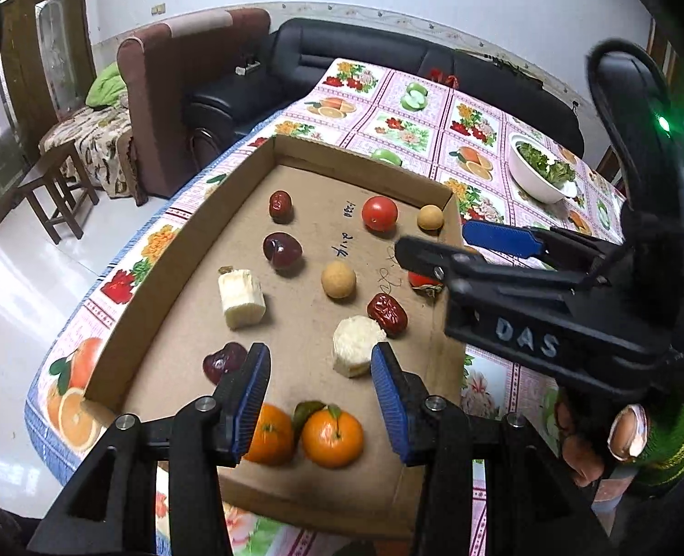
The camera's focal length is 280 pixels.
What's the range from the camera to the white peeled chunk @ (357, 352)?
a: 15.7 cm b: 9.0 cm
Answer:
a: 15.7 cm
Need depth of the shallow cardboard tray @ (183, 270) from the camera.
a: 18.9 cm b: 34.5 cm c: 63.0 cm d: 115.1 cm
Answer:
a: 18.9 cm
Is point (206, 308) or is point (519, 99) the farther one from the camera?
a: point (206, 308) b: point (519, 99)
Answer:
b: point (519, 99)
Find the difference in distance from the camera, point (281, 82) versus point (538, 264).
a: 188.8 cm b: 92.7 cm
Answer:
b: 92.7 cm
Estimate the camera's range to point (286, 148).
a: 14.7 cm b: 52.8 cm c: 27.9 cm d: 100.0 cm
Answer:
c: 27.9 cm
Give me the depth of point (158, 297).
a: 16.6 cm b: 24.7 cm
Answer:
a: 16.6 cm
